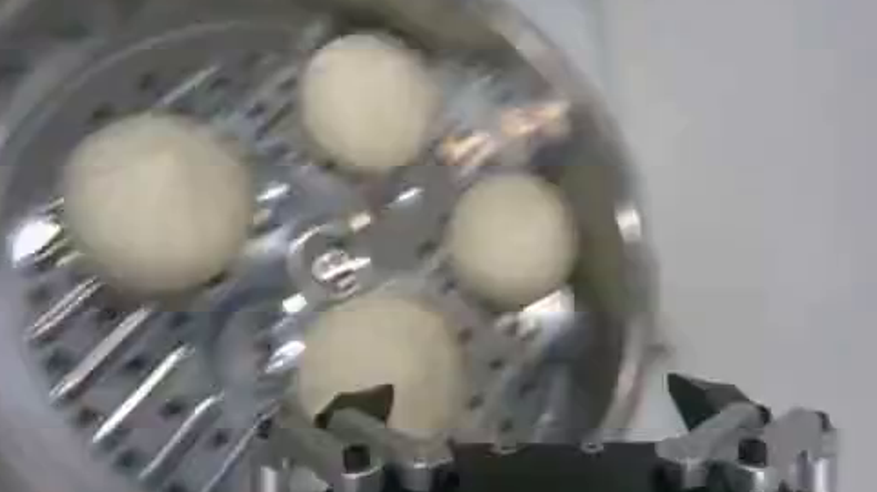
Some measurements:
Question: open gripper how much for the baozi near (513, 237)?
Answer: It measures about 7.2 cm.

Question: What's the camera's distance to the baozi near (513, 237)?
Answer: Somewhere near 32.7 cm.

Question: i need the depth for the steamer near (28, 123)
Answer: 25.5 cm, roughly.

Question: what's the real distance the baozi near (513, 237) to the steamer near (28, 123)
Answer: My estimate is 22.5 cm.

